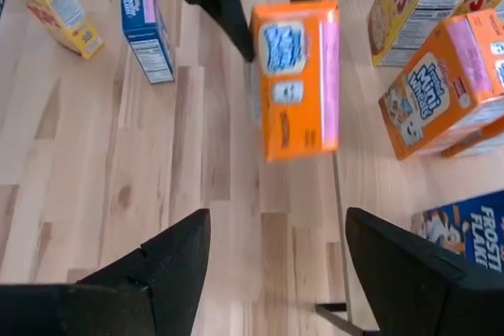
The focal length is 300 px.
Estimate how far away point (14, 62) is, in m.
0.502
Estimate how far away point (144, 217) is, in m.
0.432
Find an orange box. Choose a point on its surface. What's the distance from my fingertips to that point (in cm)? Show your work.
Where the fingertips would meet: at (282, 219), depth ≈ 10.9 cm
Orange box: at (299, 79), depth ≈ 14.1 cm
Forward = object depth − fingertip depth = 14.1 − 10.9 = 3.2 cm
Right of the fingertips ≈ 1.1 cm
Down from the fingertips ≈ -6.0 cm
Total distance = √(forward² + right² + down²) = √(3.2² + 1.1² + (-6.0)²) = 6.9 cm
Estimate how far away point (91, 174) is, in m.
0.449
